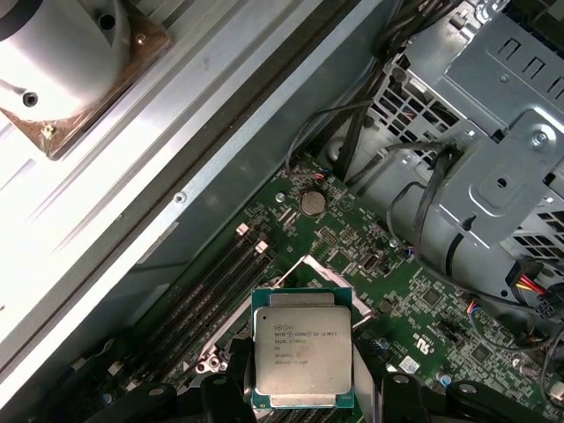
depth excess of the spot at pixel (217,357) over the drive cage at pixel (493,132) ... 0.068 m
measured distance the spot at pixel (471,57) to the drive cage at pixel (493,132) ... 0.049 m
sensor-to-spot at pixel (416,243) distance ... 0.246 m
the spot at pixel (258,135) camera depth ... 0.191 m
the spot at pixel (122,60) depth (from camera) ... 0.308 m
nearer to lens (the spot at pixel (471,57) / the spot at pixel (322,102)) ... the spot at pixel (471,57)
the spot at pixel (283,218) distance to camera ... 0.291 m
